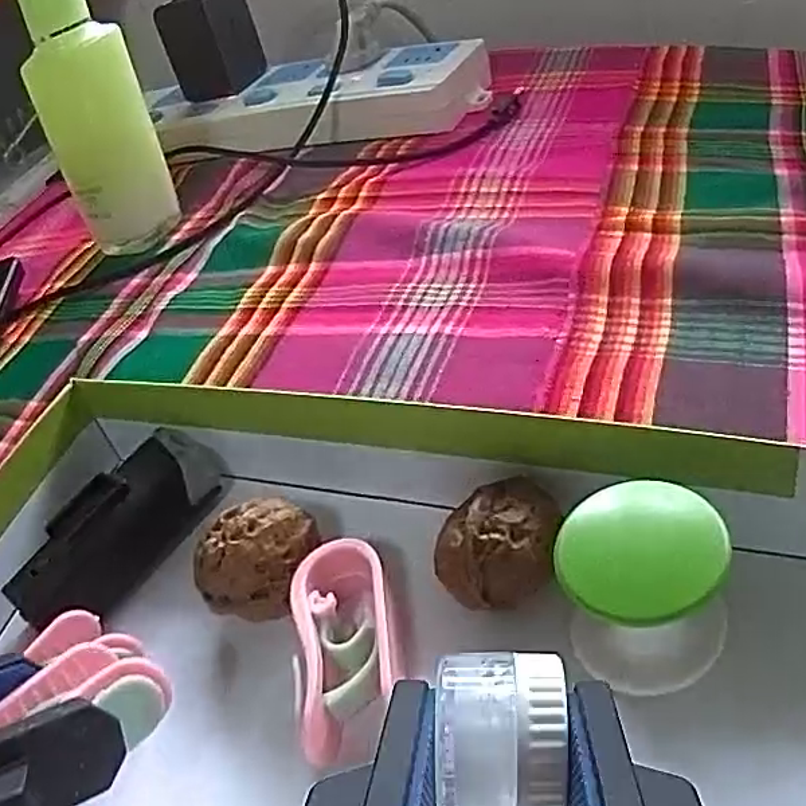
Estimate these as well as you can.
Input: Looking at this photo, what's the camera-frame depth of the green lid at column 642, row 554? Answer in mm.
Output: 152 millimetres
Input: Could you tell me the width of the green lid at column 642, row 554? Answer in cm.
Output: 3.3 centimetres
